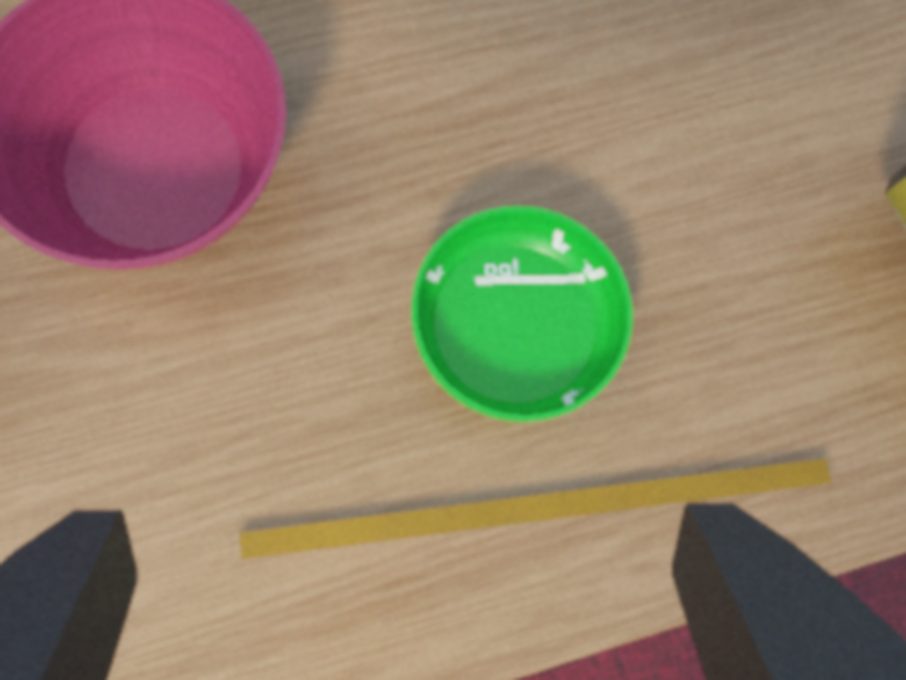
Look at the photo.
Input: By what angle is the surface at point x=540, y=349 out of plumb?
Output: 90°
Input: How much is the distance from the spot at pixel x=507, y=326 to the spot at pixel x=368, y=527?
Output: 99 millimeters
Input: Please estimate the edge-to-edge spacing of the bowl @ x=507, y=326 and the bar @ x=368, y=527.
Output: 30 millimeters
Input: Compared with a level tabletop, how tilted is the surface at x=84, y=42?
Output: 64°
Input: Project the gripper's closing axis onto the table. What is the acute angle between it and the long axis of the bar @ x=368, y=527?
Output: 7°
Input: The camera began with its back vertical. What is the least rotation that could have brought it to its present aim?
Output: 75°
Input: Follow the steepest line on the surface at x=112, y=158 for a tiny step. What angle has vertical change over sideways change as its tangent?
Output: 0°
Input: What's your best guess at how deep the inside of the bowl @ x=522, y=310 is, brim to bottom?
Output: 18 millimeters
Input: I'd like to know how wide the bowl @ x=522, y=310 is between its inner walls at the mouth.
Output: 83 millimeters
